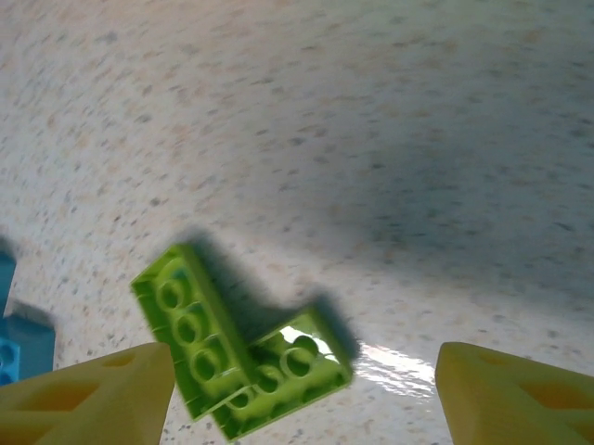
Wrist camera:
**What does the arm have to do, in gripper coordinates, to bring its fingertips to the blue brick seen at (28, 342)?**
Left 13.6 cm, then down 5.9 cm, then forward 6.6 cm

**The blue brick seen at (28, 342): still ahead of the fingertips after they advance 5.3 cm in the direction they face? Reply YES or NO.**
YES

